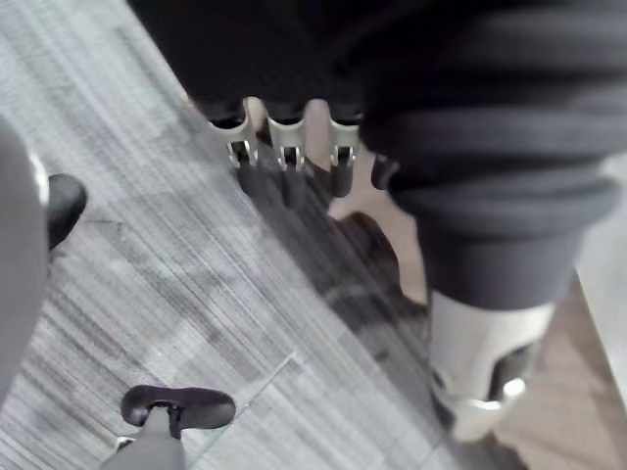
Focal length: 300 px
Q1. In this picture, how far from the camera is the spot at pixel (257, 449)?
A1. 59.7 cm

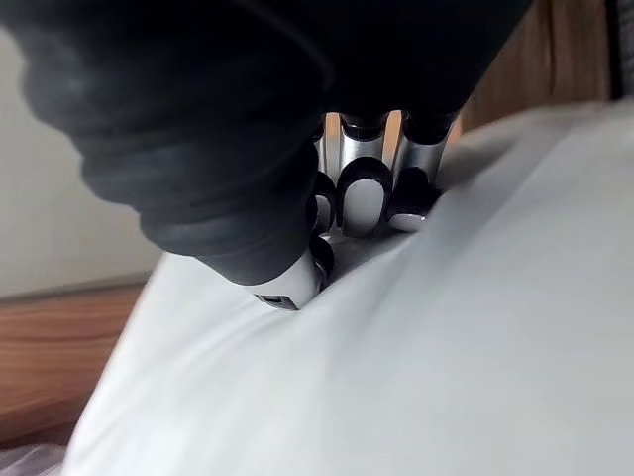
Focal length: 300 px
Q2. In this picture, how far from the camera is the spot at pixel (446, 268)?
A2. 10.2 cm

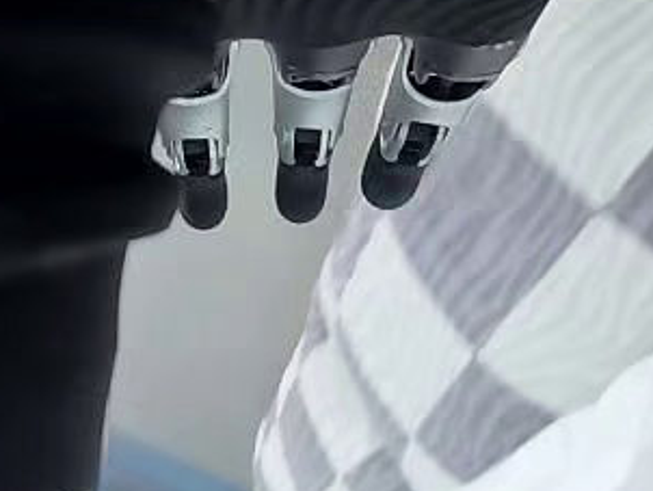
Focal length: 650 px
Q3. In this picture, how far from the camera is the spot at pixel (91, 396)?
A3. 5.8 cm

